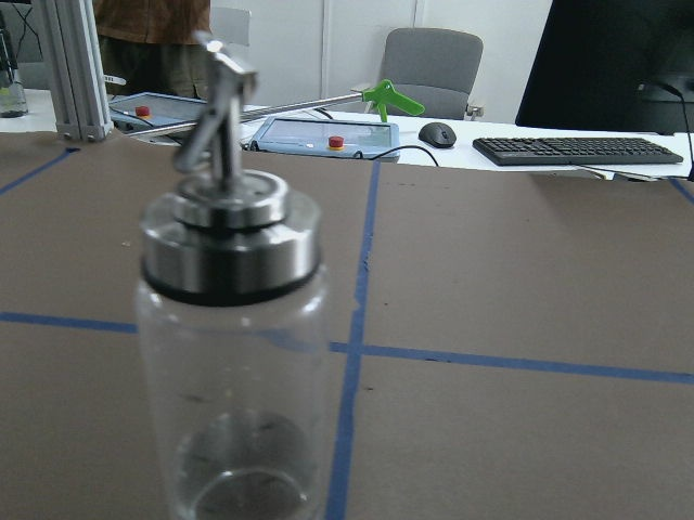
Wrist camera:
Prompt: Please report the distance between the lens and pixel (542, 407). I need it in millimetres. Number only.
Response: 310

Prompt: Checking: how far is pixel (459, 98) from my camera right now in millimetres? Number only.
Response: 2263

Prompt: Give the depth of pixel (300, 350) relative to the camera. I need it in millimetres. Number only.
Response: 180

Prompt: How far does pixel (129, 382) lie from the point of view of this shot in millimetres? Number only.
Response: 308

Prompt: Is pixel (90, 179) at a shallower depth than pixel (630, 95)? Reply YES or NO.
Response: YES

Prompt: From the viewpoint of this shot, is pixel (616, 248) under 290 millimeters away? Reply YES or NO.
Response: NO

